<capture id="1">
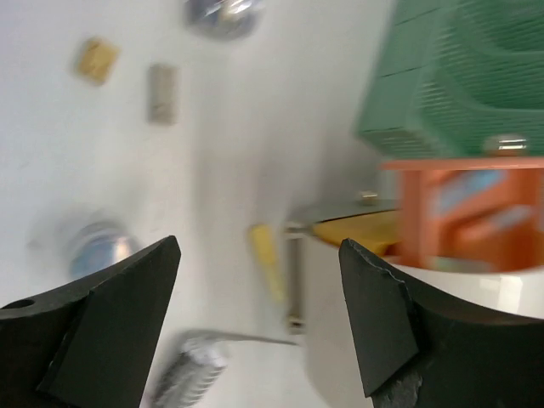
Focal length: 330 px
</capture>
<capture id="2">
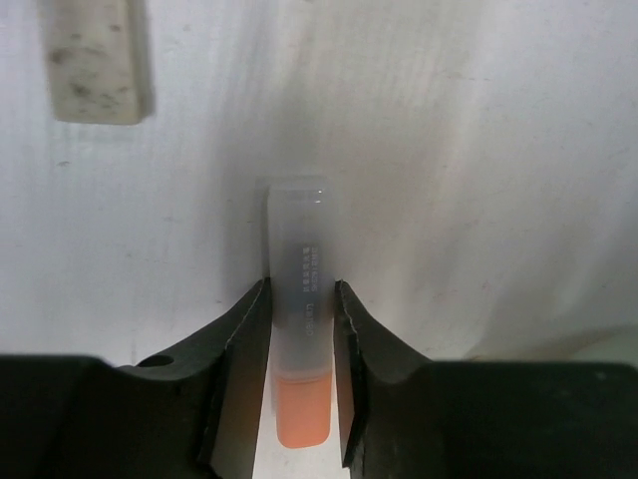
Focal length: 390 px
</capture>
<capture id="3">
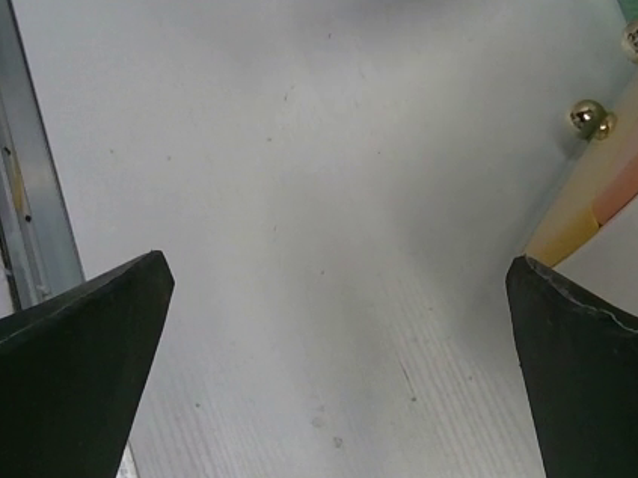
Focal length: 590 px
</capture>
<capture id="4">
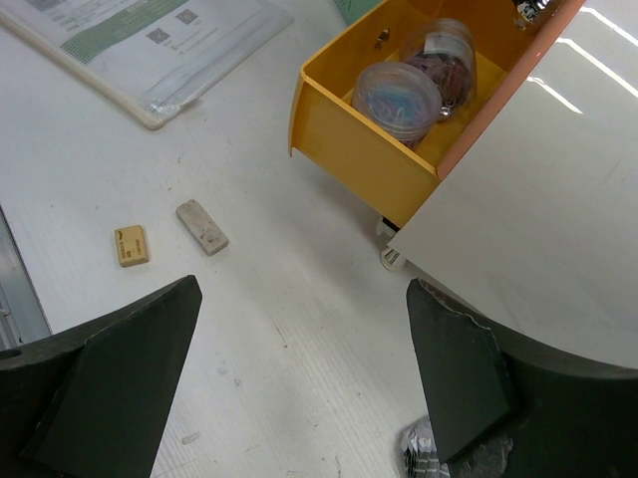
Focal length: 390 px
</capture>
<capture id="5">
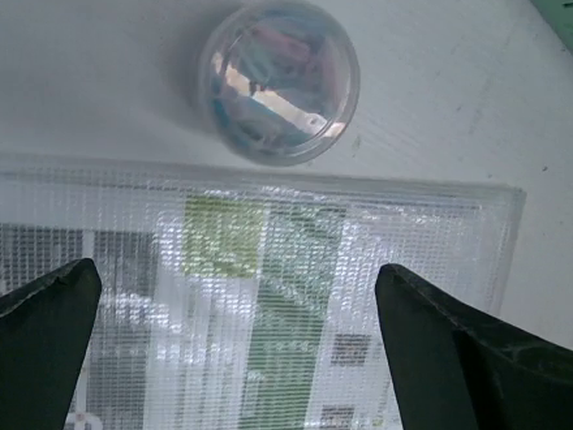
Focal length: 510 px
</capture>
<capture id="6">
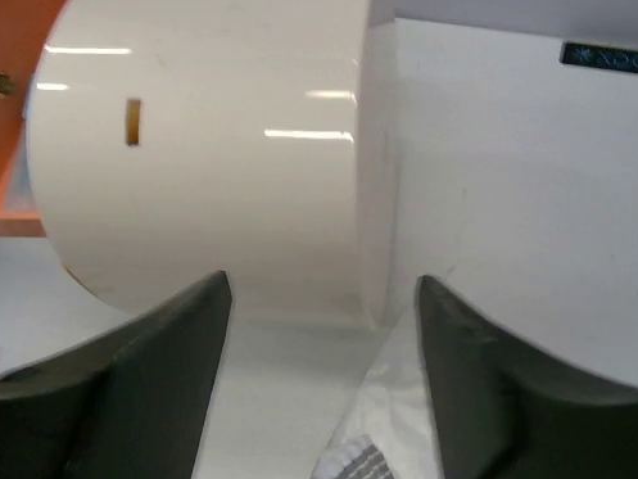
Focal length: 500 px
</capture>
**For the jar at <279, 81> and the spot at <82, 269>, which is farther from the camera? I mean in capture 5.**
The jar at <279, 81>.

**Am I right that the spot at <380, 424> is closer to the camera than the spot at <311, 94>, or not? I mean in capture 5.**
No.

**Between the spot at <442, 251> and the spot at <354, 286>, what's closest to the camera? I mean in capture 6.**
The spot at <354, 286>.

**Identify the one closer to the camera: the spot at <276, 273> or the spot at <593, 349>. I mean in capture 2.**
The spot at <276, 273>.

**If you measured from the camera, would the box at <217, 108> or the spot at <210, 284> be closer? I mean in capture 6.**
The spot at <210, 284>.

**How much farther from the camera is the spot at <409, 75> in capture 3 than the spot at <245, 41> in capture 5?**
22 cm.

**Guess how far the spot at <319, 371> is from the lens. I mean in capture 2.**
About 16 cm.

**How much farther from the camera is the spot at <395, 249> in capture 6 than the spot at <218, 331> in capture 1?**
6 cm.

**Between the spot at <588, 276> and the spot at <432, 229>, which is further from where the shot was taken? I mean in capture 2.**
The spot at <588, 276>.

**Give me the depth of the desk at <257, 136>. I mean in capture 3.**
About 39 cm.

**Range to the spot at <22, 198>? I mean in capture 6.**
About 30 cm.

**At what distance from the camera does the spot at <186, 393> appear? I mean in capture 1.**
About 35 cm.

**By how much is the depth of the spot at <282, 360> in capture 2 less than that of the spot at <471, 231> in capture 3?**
21 cm.

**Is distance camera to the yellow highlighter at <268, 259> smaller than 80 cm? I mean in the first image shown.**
Yes.

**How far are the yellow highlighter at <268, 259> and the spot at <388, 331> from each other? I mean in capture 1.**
About 31 cm.

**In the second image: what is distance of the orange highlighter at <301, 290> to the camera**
About 14 cm.

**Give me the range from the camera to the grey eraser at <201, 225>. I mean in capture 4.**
About 35 cm.

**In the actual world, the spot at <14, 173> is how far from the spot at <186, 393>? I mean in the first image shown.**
About 27 cm.

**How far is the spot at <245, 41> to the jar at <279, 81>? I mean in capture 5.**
About 2 cm.

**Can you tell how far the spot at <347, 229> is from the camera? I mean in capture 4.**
About 38 cm.

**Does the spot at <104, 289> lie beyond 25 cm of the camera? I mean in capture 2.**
No.

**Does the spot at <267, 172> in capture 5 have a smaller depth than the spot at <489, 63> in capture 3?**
Yes.

